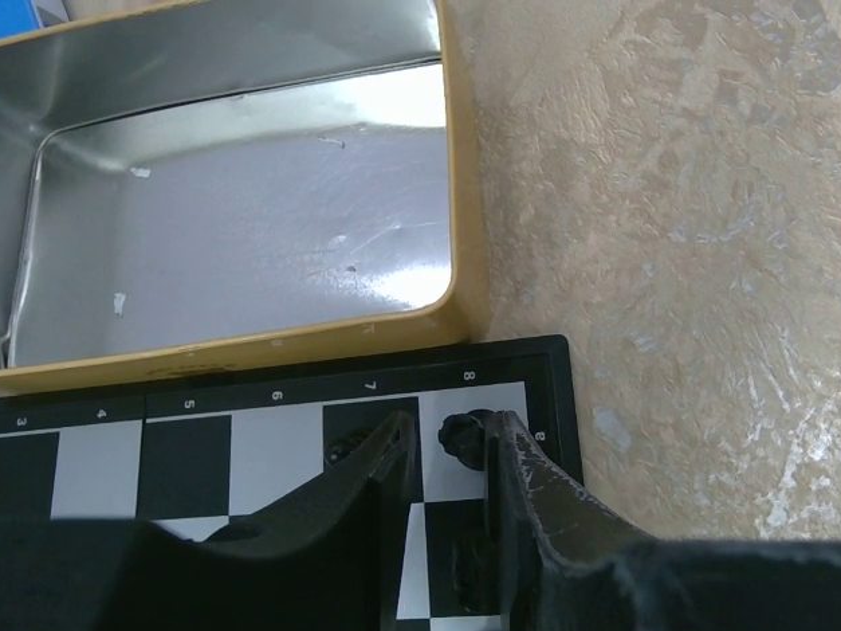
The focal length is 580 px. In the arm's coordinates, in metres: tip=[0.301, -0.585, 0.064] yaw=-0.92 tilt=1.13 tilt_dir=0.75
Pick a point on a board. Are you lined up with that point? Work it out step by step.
Board: at (176, 453)
Going straight down, the gripper lands at: (474, 433)
Offset right in the picture ≈ -0.099 m
Offset up in the picture ≈ -0.005 m
Picture right, in the arm's axes = (cos(yaw), sin(yaw)) = (cos(-0.92), sin(-0.92)) = (0.606, -0.796)
Picture up, in the arm's axes = (-sin(yaw), cos(yaw)) = (0.796, 0.606)
Move = offset right * picture right + offset up * picture up = -0.099 * (0.606, -0.796) + (-0.005) * (0.796, 0.606) = (-0.064, 0.076) m
Target = tip + move = (0.301, -0.585) + (-0.064, 0.076) = (0.237, -0.509) m
Length of the move = sqrt((-0.064)^2 + 0.076^2) = 0.099 m
Lined up (within 0.02 m)? 0.099 >= 0.02, so no
